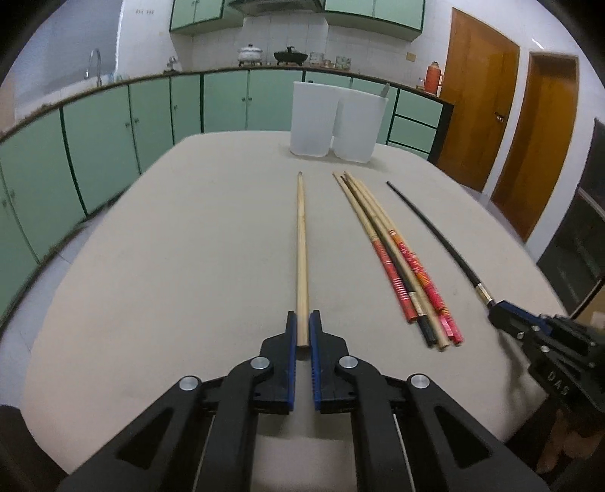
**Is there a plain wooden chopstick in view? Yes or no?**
Yes.

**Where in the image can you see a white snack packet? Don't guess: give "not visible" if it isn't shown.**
not visible

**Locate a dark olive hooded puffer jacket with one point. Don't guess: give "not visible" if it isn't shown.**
not visible

